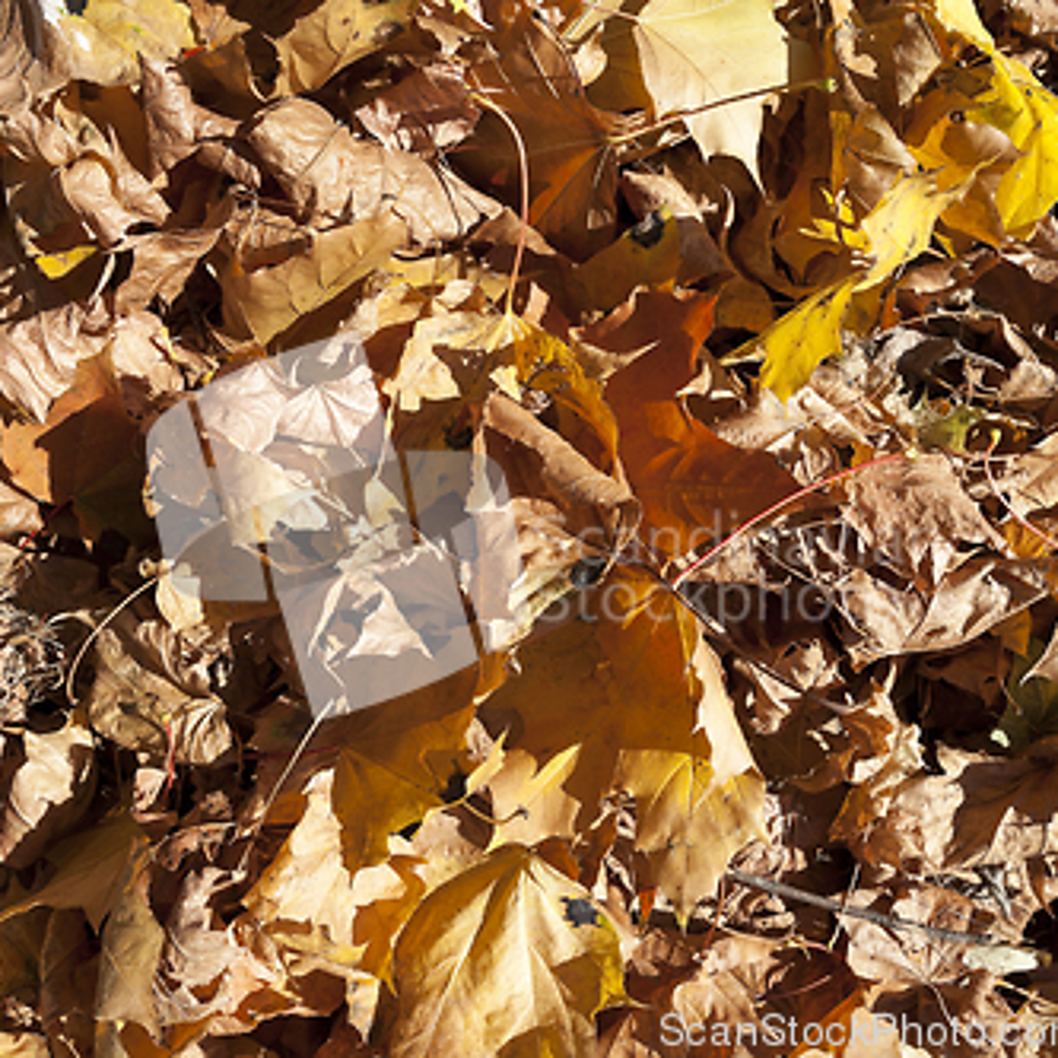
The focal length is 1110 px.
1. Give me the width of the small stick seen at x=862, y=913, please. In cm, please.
0.5
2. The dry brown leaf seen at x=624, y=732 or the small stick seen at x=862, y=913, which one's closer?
dry brown leaf
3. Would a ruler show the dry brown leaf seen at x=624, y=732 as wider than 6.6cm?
Yes.
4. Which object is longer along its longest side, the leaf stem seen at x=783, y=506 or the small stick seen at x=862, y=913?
small stick
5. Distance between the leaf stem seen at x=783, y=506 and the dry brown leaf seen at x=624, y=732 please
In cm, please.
11.6
